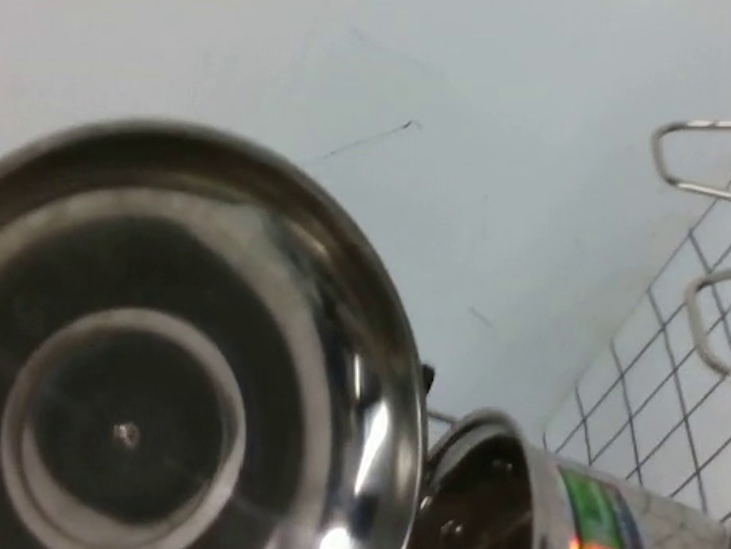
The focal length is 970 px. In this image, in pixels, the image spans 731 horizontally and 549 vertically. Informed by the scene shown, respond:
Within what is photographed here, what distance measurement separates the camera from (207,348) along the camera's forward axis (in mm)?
336

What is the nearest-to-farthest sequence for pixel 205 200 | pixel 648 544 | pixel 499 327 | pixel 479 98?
pixel 205 200 → pixel 648 544 → pixel 479 98 → pixel 499 327

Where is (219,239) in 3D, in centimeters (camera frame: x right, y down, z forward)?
(-4.9, -1.2, 33.3)

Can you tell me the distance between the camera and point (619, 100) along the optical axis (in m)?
0.57

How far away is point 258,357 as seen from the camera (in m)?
0.34

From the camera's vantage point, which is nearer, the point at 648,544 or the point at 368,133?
the point at 648,544

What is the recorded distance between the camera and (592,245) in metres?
0.63

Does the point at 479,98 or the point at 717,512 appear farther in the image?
the point at 479,98

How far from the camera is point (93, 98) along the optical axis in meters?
0.59

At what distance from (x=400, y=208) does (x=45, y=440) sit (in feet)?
1.11

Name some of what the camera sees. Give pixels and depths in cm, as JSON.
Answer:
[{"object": "lid", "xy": [135, 410], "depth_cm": 32.8}]

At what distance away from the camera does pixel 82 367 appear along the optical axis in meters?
0.33

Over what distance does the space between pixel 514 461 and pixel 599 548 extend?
86 mm

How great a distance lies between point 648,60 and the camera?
56.0 cm

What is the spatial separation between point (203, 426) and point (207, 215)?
7.2 cm

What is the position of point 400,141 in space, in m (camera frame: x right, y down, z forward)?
(0.022, -0.081, 0.595)

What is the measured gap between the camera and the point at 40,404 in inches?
12.77

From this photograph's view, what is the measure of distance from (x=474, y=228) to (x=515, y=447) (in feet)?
0.70
